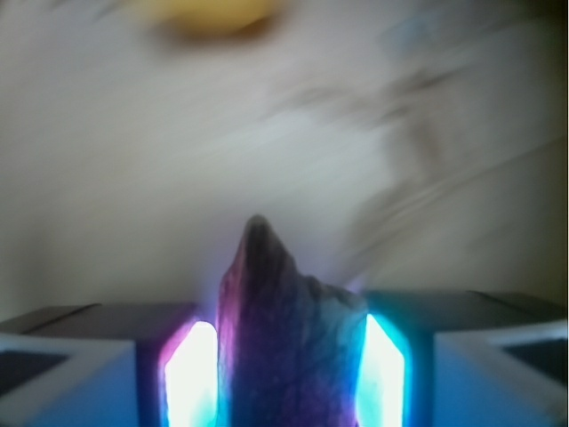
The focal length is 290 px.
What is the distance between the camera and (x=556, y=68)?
0.081m
